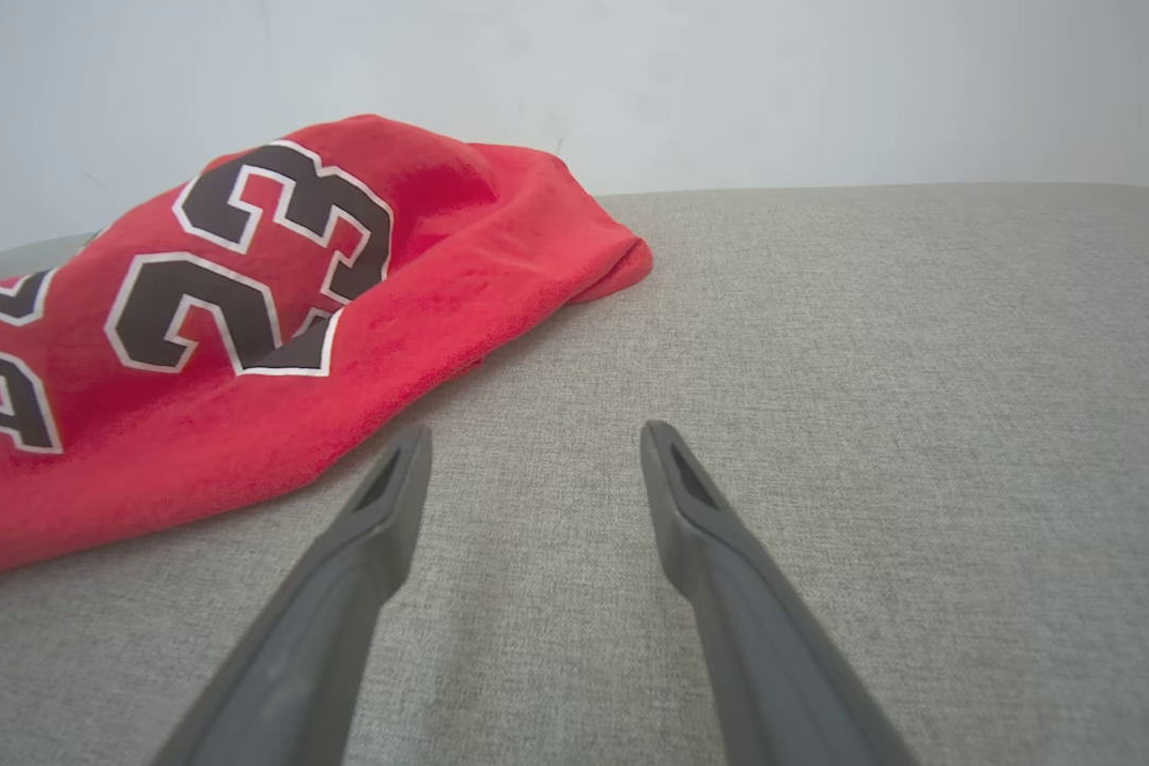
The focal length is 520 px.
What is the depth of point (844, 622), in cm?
12.8
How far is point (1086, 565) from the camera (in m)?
0.13
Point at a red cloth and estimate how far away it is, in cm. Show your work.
Location: (99, 410)
Opposite edges: (155, 197), (285, 491)
Apparent span = √((285 − 155)² + (491 − 197)²) = 321 px
Real span ≈ 10.4 cm
Depth = focal length × real span ÷ apparent span = 520 × 10.4 ÷ 321 = 16.8 cm
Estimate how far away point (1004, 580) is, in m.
0.13
